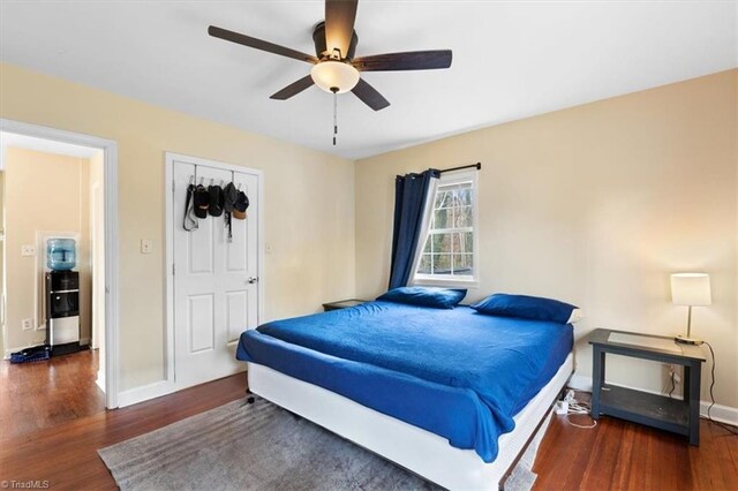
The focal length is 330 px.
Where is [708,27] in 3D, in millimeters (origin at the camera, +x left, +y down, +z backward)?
(-1977, -1272, -1940)

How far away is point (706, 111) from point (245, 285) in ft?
13.8

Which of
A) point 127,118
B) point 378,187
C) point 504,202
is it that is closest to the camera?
point 127,118

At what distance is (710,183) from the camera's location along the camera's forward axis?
8.06ft

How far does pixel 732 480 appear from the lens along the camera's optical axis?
178 centimetres

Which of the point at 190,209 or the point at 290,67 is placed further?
the point at 190,209

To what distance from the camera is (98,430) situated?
233 centimetres

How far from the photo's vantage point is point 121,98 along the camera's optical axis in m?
2.74

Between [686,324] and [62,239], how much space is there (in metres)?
6.57

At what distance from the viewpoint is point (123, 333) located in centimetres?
273

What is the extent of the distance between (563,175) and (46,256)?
6004 mm

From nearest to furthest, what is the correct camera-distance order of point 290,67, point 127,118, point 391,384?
point 391,384 < point 290,67 < point 127,118

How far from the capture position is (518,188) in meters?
3.33

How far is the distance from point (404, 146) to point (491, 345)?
281 cm

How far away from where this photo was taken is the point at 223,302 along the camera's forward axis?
11.0 feet

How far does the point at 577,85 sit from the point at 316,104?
2124 millimetres

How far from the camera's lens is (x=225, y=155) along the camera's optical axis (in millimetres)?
3377

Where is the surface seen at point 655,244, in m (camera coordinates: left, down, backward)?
(-2.27, 0.00, -2.64)

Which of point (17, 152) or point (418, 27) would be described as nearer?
point (418, 27)

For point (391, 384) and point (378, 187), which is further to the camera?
point (378, 187)

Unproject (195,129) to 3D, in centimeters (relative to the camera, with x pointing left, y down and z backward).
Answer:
(165, -110, -317)

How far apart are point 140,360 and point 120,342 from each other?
0.72 ft

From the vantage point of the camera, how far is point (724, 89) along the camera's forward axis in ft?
7.91
